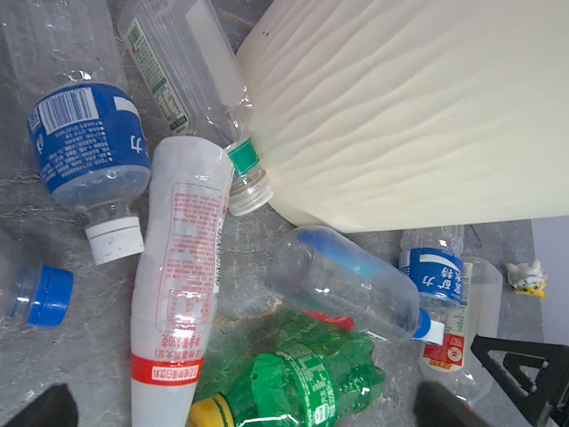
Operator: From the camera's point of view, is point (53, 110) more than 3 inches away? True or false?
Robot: true
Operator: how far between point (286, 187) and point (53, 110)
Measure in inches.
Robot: 6.9
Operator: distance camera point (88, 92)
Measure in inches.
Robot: 6.9
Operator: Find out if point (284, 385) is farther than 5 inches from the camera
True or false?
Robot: true
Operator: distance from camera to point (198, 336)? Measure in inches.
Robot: 8.2
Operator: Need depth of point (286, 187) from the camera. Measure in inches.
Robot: 11.3
